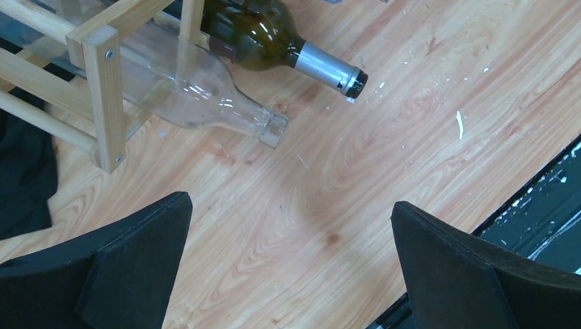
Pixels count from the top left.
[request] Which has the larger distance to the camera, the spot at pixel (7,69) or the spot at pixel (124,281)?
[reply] The spot at pixel (7,69).
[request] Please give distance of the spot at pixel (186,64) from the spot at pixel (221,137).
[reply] 16.7 cm.
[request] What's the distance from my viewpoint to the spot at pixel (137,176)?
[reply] 43.5 cm.
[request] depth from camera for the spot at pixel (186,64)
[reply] 26.7 cm.
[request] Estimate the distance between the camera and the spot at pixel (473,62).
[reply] 41.2 cm.
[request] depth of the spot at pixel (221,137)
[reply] 42.8 cm.
